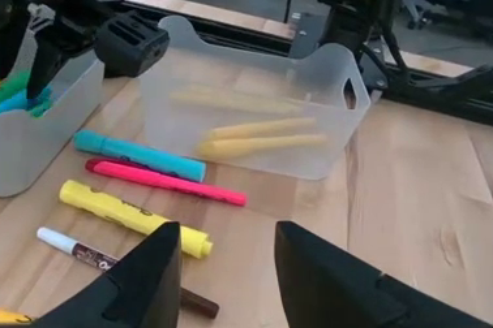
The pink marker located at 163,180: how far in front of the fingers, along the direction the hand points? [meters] 0.230 m.
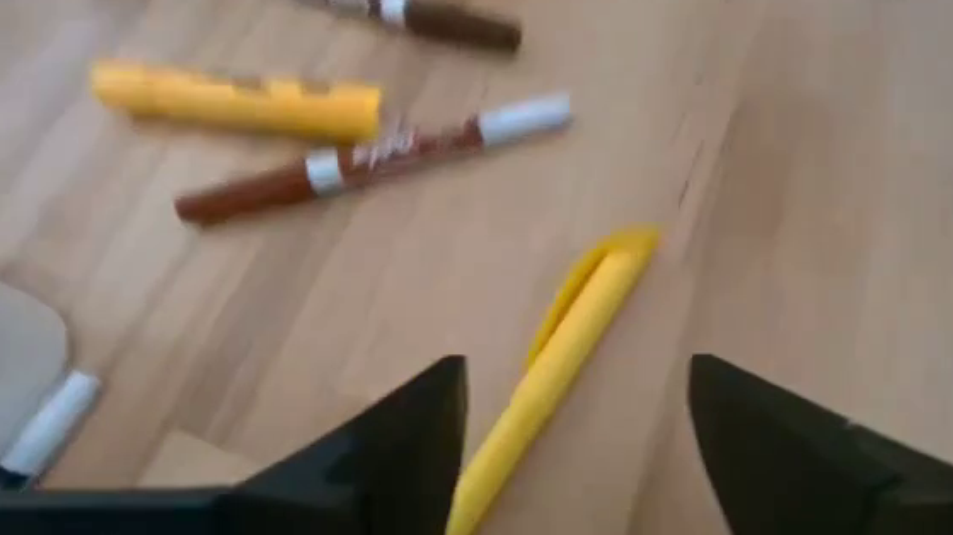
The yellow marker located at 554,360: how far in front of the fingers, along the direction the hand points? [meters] 0.037 m.
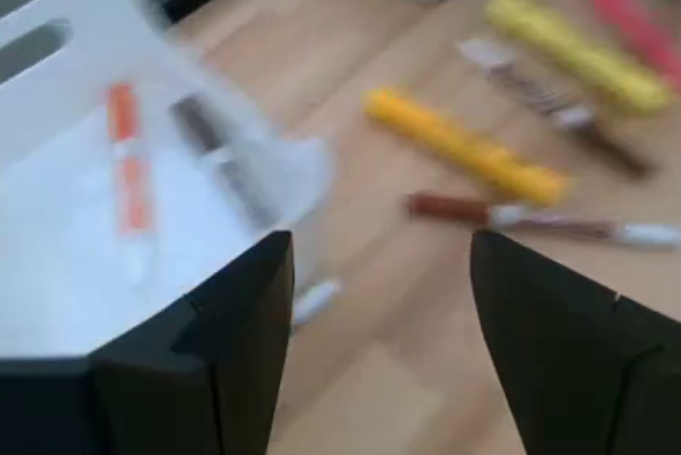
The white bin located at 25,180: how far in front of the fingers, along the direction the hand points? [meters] 0.187 m.
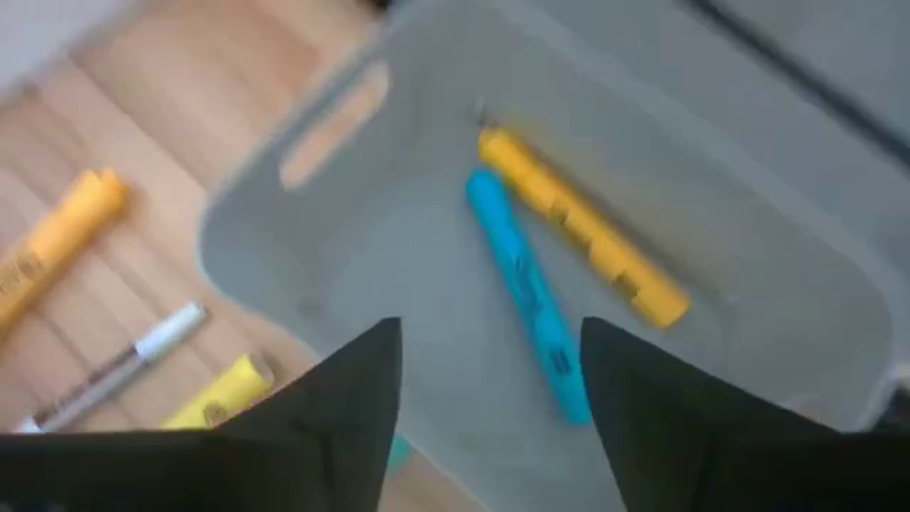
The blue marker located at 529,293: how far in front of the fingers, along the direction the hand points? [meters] 0.095 m.
